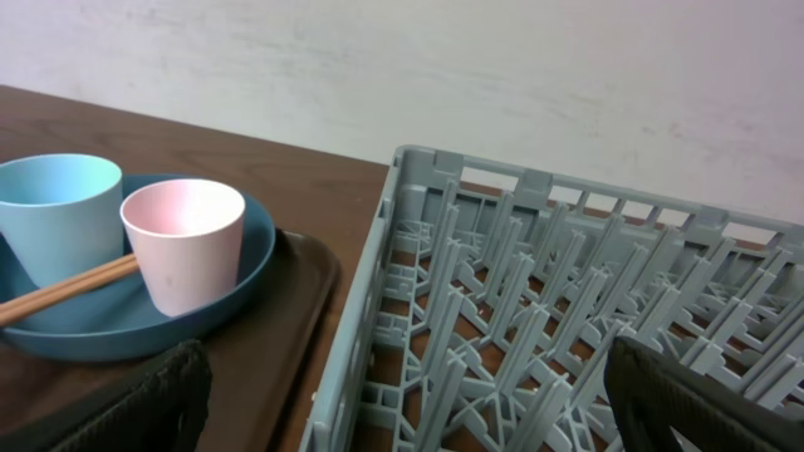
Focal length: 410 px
Of the pink cup at (182, 212) and the light-blue cup at (59, 187), the one closer to the gripper's fingertips is the pink cup.
Measured against the claw, the dark-blue plate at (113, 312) lies left.
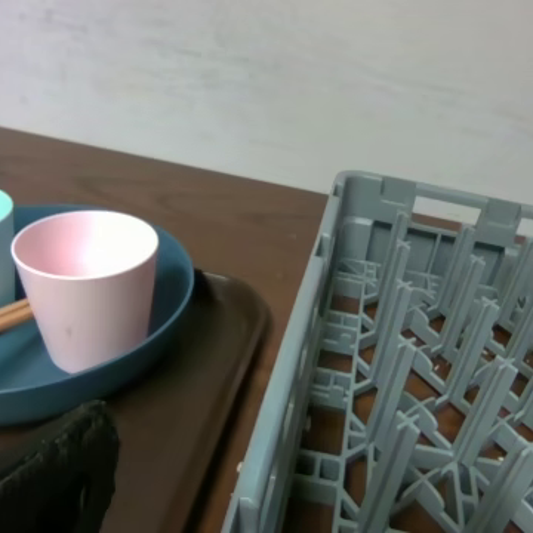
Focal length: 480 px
Measured against the claw, the pink cup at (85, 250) lies left.
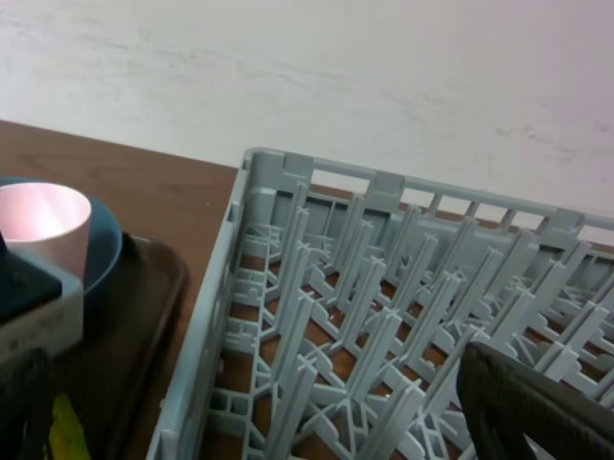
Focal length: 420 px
Measured against the claw, the pink cup lies left.
